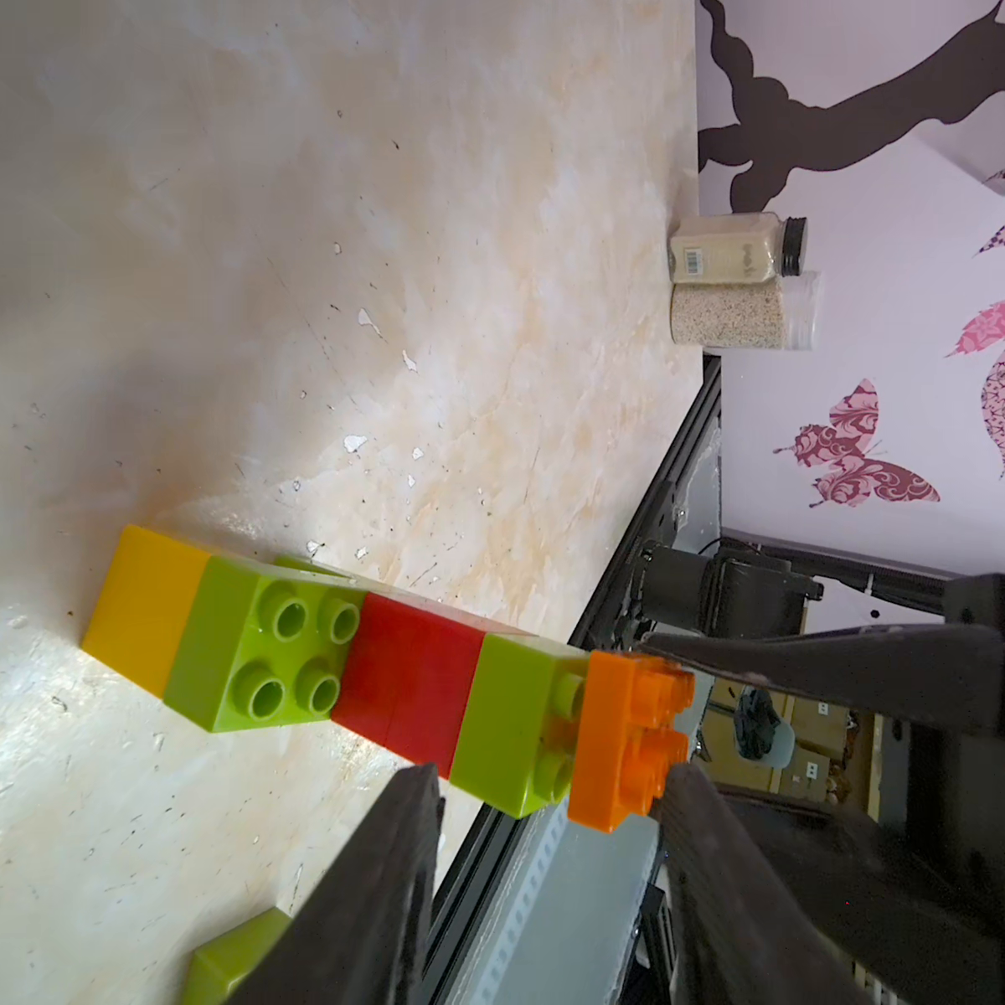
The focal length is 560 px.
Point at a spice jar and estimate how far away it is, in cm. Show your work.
Pixel: (745, 245)
Endpoints: (671, 250), (803, 246)
Apparent size = √((803 − 671)² + (250 − 246)²) = 132 px
Real size ≈ 10.4 cm
Distance = focal length × real size ÷ apparent size = 560 × 10.4 ÷ 132 = 44.1 cm
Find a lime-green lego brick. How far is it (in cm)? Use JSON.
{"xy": [270, 630], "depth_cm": 12.5}
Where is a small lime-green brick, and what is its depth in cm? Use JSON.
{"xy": [220, 965], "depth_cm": 17.9}
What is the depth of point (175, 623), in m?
0.130
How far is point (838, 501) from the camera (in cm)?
74.4
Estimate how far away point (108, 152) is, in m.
0.132
